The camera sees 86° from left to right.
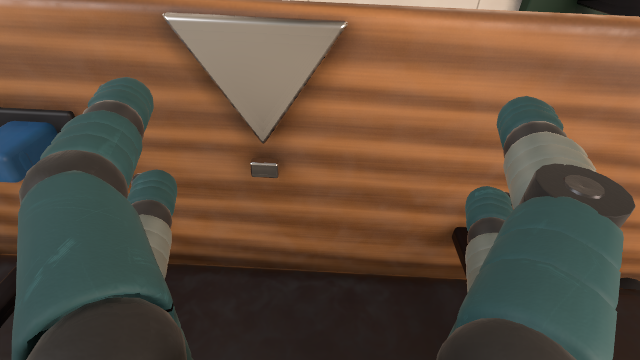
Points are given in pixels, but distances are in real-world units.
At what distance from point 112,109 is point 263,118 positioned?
0.289 m

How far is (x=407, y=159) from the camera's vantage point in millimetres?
421

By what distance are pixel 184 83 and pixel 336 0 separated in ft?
2.620

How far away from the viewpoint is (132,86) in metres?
0.109

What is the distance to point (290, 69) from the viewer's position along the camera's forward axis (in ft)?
1.135

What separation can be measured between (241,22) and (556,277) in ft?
1.096

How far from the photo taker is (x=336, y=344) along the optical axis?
0.422 m

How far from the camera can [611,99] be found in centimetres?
36.7

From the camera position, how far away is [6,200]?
1.600 feet

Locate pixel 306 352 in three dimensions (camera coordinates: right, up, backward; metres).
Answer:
(-0.016, -0.207, -0.413)

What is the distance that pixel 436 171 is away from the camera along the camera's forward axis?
43.0 centimetres

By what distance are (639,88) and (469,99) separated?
17.2 centimetres

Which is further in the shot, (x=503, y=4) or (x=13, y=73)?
(x=503, y=4)

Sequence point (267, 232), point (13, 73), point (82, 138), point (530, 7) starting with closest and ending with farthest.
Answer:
point (82, 138) < point (13, 73) < point (267, 232) < point (530, 7)

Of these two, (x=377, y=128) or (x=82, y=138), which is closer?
(x=82, y=138)

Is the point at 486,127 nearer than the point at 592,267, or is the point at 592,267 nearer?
the point at 592,267

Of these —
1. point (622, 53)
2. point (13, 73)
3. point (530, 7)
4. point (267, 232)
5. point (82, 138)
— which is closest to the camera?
point (82, 138)

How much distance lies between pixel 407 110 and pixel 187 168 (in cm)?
28.1

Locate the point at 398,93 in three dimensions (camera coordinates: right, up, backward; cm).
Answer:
(8.5, 9.3, -37.2)

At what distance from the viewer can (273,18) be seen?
1.061ft

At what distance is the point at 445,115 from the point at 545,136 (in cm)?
31.5

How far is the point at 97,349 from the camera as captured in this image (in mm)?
41

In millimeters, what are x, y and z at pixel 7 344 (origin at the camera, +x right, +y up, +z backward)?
(-370, -195, -408)
